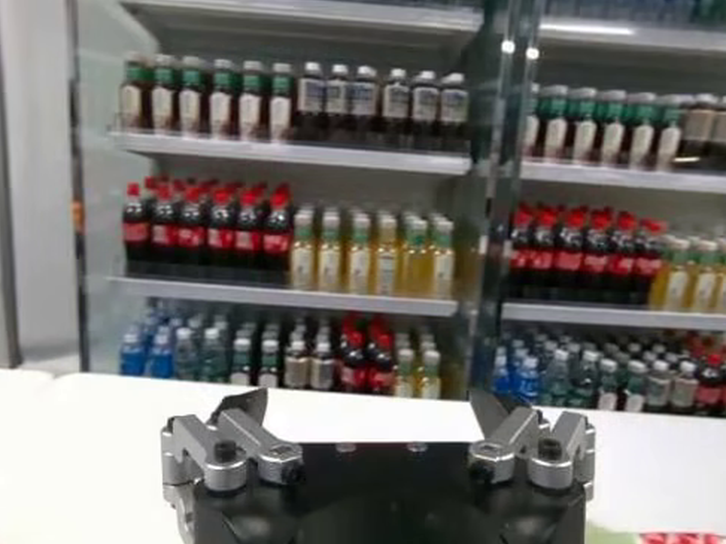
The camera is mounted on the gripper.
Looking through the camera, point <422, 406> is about 55 cm away.
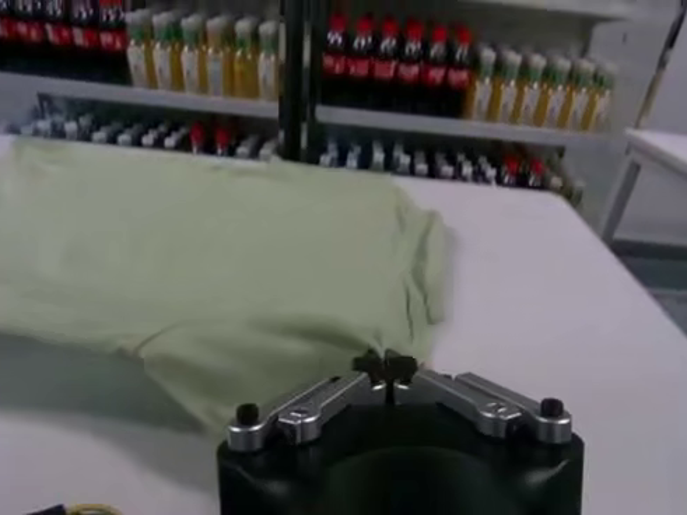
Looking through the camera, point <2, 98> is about 153 cm away.
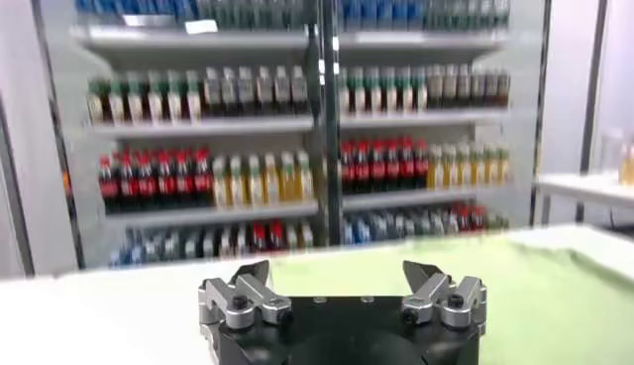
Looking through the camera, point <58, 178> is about 179 cm away.
